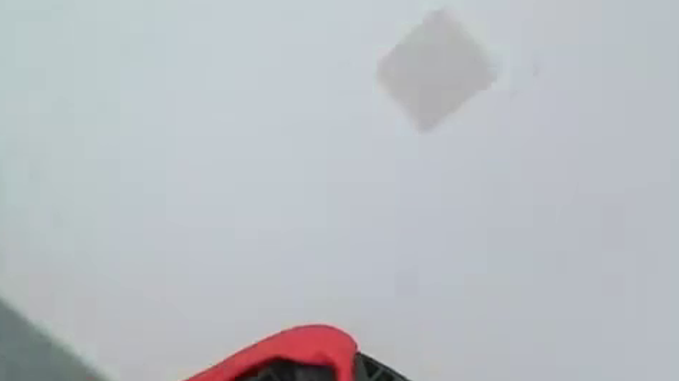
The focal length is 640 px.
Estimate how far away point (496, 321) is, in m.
0.495
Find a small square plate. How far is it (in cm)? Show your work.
Pixel: (437, 68)
Edges: (397, 102), (472, 39)
Span in pixels = √((472 − 397)² + (102 − 39)²) = 98 px
Physical span ≈ 6.3 cm
Distance from the camera = focal length × physical span / span in pixels = 640 × 6.3 / 98 = 41.1 cm
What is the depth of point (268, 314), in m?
0.511
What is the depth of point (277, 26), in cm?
43.0
